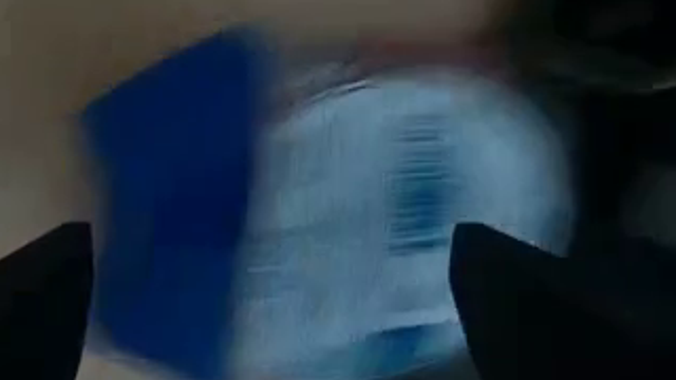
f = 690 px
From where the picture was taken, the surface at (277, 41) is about 15 centimetres away.
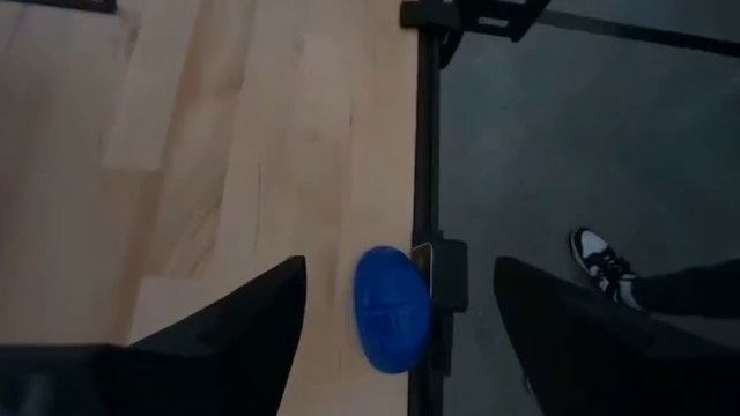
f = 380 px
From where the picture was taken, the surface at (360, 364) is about 27 centimetres away.
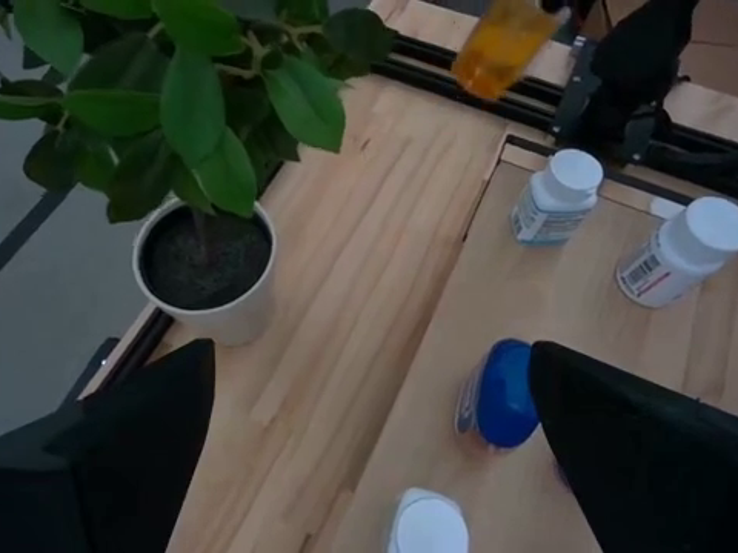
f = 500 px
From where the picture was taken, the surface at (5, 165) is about 168 centimetres away.
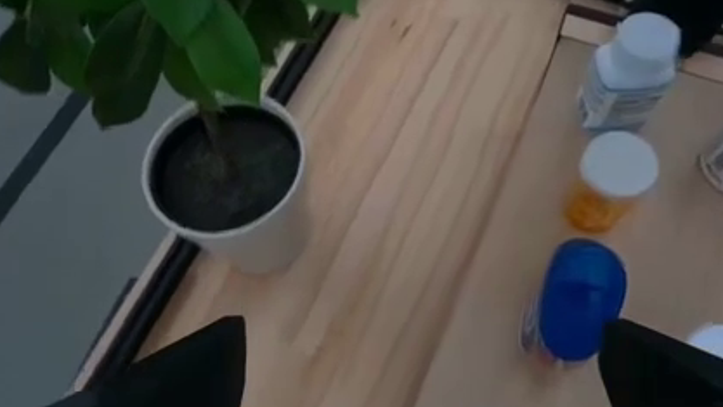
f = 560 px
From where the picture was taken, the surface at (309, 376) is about 50 centimetres away.
